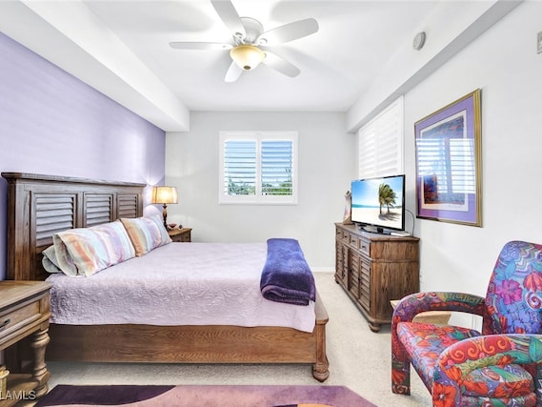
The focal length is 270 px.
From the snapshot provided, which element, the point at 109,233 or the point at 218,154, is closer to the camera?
the point at 109,233

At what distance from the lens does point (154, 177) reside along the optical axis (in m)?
4.14

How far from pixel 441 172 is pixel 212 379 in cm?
239

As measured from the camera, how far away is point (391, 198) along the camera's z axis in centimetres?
265

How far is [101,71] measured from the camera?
7.80 feet

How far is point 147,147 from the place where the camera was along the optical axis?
3.89 meters

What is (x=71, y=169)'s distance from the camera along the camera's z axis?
8.13ft

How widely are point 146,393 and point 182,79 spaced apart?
10.4ft

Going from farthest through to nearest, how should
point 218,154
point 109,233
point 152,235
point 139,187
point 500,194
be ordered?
1. point 218,154
2. point 139,187
3. point 152,235
4. point 109,233
5. point 500,194

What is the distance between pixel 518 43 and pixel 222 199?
383cm

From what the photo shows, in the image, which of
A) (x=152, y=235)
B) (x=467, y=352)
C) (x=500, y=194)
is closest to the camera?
(x=467, y=352)

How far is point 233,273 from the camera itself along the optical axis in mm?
2019

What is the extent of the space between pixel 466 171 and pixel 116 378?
2.92 metres

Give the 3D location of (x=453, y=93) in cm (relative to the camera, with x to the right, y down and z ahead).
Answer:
(144, -87, 207)

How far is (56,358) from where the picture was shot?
1.91m

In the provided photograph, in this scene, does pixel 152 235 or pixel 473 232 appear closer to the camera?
pixel 473 232

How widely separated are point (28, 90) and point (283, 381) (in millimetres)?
2844

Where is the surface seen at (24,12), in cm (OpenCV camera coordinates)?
(-151, -117, 165)

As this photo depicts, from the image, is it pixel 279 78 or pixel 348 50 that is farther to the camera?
pixel 279 78

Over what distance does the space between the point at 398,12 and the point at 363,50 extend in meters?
0.54

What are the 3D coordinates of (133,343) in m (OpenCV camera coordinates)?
(-0.97, 0.99, 1.89)

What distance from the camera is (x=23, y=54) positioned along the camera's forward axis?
1993 millimetres

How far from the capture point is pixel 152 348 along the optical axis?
1.89 metres
